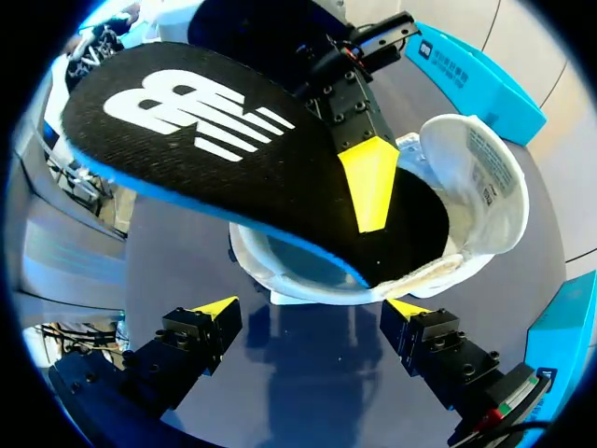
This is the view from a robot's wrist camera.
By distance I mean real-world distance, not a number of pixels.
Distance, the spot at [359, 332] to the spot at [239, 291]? Approximately 0.13 meters
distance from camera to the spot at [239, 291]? Approximately 0.19 meters
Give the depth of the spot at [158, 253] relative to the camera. Approximately 0.20 meters
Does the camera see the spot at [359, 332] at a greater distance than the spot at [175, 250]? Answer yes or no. No
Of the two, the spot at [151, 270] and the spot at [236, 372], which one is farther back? The spot at [151, 270]
